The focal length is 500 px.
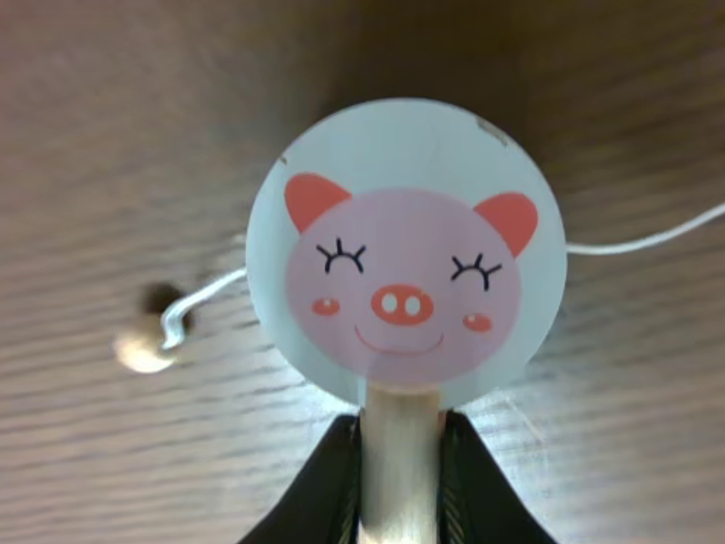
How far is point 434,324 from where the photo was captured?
7.8 centimetres

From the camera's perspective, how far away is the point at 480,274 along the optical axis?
2.92 inches

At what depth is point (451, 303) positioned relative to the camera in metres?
0.08

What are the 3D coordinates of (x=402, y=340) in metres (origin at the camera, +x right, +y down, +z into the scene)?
(0.007, 0.011, 0.079)

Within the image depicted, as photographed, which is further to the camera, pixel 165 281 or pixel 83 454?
pixel 83 454

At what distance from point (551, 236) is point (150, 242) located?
0.08 metres

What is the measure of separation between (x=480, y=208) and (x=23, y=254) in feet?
0.31

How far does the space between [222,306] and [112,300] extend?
0.079ft

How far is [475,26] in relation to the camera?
0.08 meters

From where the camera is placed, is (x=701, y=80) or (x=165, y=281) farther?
(x=165, y=281)

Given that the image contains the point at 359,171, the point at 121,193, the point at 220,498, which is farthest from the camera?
the point at 220,498

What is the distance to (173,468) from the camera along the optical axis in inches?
4.96

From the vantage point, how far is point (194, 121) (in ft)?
0.29

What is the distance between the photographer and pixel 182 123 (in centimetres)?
9.0

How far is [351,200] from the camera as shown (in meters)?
0.07

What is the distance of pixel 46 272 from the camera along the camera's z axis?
4.24 inches

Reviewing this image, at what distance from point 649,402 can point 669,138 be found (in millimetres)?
55

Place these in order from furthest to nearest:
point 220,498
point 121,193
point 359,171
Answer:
point 220,498
point 121,193
point 359,171

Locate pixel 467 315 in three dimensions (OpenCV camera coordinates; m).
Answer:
(0.017, 0.007, 0.076)

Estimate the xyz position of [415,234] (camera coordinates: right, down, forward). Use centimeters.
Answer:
(0.8, -0.6, 7.4)

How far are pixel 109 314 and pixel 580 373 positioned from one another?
0.329 ft
